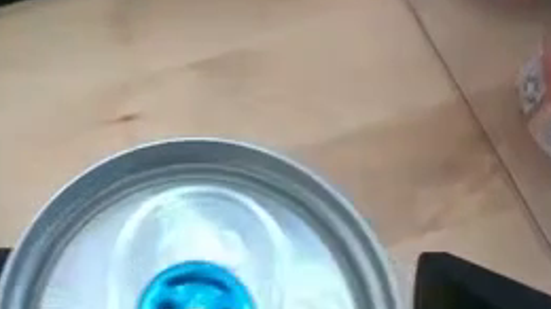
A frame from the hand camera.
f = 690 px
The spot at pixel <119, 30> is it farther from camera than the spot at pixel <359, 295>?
Yes

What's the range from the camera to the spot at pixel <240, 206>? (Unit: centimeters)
9.4 cm

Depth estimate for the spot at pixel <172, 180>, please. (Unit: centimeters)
9.5 cm

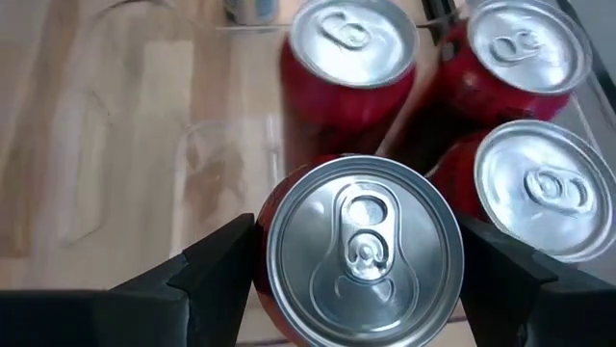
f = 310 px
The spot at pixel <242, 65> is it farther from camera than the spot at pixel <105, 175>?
Yes

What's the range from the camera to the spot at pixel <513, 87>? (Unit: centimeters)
12.7 cm

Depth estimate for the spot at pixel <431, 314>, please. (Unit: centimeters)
7.7 cm

